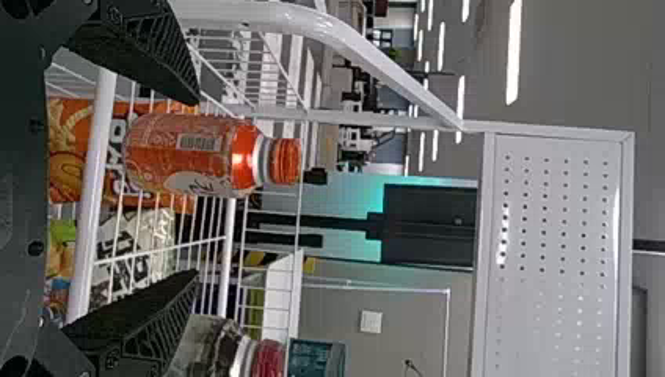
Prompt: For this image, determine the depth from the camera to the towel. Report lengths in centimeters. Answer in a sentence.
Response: I'd need a view that shows the towel, and this one doesn't.

